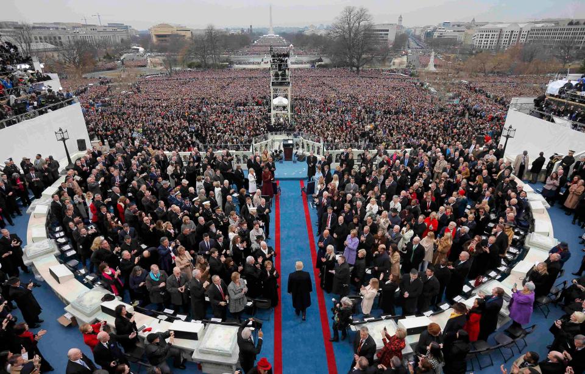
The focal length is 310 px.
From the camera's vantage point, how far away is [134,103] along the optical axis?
33.3m

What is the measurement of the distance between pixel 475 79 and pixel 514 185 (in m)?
53.9

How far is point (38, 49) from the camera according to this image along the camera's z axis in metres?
66.7

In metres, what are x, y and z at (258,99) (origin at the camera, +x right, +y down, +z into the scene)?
(-3.80, -9.70, 33.78)

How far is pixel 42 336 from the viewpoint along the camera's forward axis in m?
5.91

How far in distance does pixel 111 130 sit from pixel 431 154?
74.7ft

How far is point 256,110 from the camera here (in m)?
30.1

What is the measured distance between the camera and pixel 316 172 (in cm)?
1257

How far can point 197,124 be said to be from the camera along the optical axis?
2462 cm

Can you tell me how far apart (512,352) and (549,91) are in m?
18.9

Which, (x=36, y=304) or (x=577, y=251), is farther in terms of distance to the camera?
(x=577, y=251)

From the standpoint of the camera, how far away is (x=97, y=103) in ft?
112

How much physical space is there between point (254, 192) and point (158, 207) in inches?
139

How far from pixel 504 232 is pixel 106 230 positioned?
10114mm

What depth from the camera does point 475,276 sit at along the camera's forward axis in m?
7.33

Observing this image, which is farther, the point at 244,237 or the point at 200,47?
the point at 200,47

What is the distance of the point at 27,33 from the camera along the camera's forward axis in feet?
236

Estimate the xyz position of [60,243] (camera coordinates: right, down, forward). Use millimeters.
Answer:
(-6233, 1524, 8219)

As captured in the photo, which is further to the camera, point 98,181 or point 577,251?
point 98,181

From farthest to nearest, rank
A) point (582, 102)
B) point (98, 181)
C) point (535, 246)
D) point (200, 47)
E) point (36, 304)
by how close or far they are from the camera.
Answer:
point (200, 47)
point (582, 102)
point (98, 181)
point (535, 246)
point (36, 304)

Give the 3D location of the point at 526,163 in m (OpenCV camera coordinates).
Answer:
(9.36, -0.93, 12.25)

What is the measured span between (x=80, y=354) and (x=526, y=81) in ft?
210

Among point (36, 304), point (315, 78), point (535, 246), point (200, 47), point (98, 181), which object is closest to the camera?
point (36, 304)
